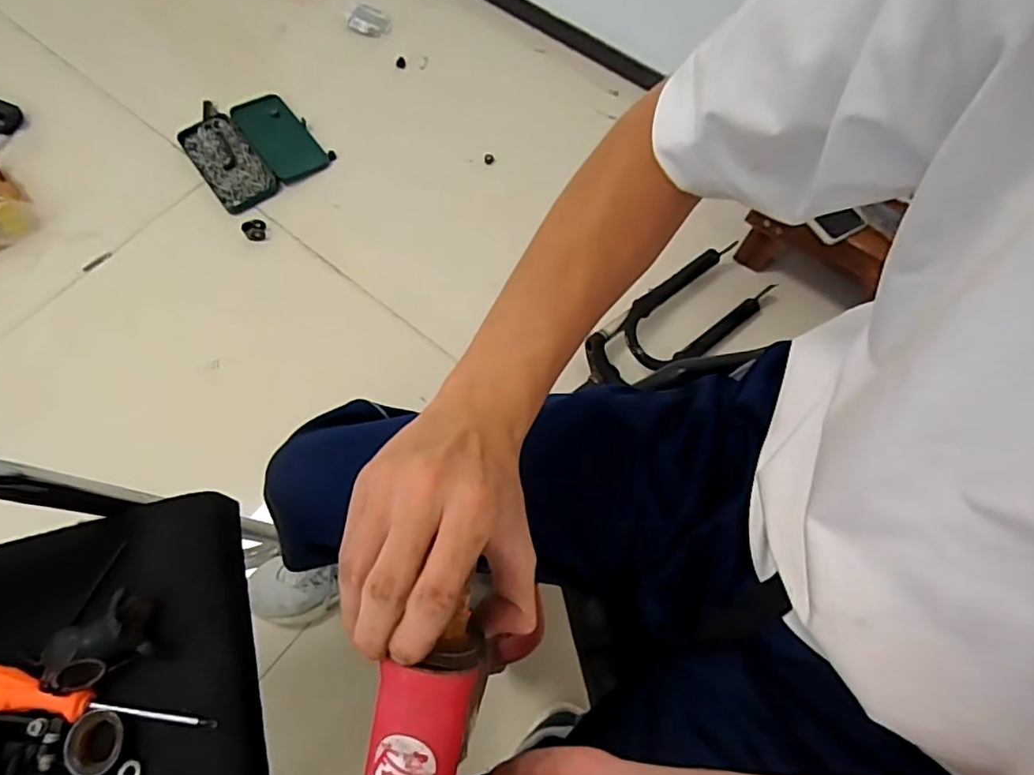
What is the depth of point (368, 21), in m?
1.372
